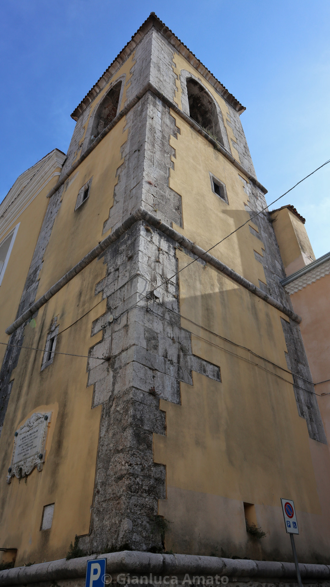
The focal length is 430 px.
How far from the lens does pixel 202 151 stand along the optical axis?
8.28 meters

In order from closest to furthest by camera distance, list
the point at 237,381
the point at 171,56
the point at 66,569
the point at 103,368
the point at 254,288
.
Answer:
the point at 66,569, the point at 103,368, the point at 237,381, the point at 254,288, the point at 171,56

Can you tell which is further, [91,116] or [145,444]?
[91,116]

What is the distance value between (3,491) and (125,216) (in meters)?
3.89

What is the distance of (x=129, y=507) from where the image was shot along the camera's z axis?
3.48 metres

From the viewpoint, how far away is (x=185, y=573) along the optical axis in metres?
3.52

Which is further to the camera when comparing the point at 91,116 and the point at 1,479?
the point at 91,116

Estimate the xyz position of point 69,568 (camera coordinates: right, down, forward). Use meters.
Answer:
(-0.79, 2.30, 3.59)

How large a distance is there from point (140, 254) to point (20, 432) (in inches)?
113

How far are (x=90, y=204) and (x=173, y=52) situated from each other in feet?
16.8

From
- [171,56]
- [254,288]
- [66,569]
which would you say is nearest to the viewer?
[66,569]

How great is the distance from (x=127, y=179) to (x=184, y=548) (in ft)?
16.1

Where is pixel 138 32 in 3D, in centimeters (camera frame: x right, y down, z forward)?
(-62, -617, 1018)

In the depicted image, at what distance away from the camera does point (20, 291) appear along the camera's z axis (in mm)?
8648

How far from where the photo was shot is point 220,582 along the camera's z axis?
3.77m

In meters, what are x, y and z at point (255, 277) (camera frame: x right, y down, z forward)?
(1.55, -0.28, 7.35)

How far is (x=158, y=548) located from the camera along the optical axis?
350 centimetres

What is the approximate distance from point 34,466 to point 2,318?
14.9 feet

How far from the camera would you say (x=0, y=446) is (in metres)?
6.03

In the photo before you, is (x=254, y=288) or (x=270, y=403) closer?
(x=270, y=403)

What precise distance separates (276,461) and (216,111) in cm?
858

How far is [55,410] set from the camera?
16.9 feet

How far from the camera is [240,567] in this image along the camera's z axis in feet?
12.9
